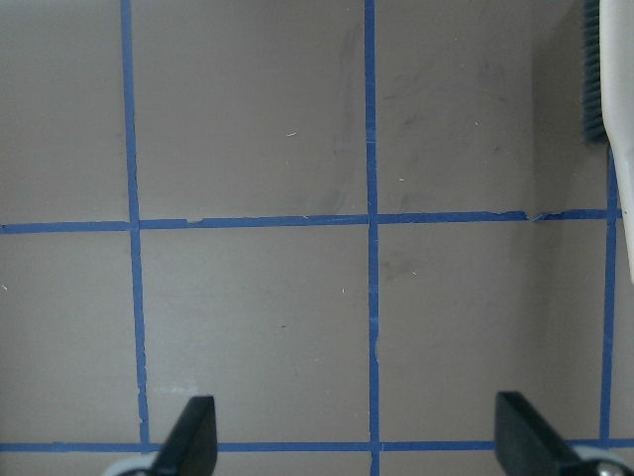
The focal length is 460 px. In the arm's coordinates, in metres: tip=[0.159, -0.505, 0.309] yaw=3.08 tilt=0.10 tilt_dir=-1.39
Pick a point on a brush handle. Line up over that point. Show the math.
Brush handle: pixel (619, 68)
Spot straight below the gripper: (341, 293)
Gap right in the picture ≈ 0.241 m
Gap up in the picture ≈ 0.197 m
Picture right, in the arm's axes = (cos(yaw), sin(yaw)) = (cos(3.08), sin(3.08)) = (-0.998, 0.062)
Picture up, in the arm's axes = (-sin(yaw), cos(yaw)) = (-0.062, -0.998)
Move = gap right × picture right + gap up × picture up = 0.241 × (-0.998, 0.062) + 0.197 × (-0.062, -0.998) = (-0.253, -0.182) m
Goal = tip + move = (0.159, -0.505) + (-0.253, -0.182) = (-0.094, -0.687) m
Distance to move = √((-0.253)² + (-0.182)²) = 0.312 m
Lined up before the move (within 0.02 m)? 0.312 ≥ 0.02, so no
